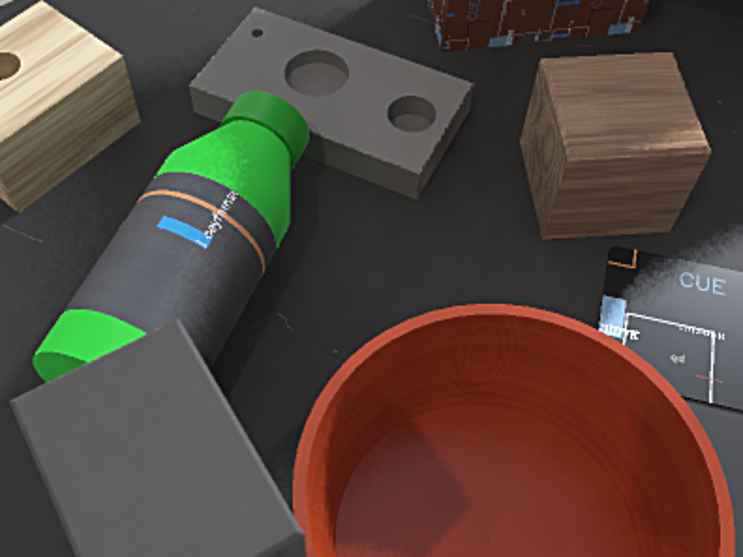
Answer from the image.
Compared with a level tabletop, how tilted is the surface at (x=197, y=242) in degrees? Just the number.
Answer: 24
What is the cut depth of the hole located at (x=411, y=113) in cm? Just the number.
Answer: 1.0
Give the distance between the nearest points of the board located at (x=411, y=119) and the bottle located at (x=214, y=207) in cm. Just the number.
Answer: 0.8
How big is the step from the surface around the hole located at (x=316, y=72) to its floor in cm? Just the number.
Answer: 0.7
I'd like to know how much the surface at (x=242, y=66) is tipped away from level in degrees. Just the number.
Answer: 0
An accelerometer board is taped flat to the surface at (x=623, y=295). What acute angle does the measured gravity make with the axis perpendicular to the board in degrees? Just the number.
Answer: 0
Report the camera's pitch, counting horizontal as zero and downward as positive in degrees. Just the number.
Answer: 57
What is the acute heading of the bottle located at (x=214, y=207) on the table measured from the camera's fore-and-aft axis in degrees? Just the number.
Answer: 19
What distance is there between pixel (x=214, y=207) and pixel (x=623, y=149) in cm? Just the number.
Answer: 13.1
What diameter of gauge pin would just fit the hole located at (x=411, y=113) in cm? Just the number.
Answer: 1.9
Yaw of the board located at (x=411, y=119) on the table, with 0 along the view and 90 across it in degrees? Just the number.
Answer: 66
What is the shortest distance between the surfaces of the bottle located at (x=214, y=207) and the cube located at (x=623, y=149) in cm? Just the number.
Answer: 8.1
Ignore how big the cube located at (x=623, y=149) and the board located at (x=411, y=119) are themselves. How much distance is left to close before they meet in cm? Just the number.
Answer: 2.4
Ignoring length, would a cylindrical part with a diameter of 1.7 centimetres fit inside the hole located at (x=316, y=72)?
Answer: Yes
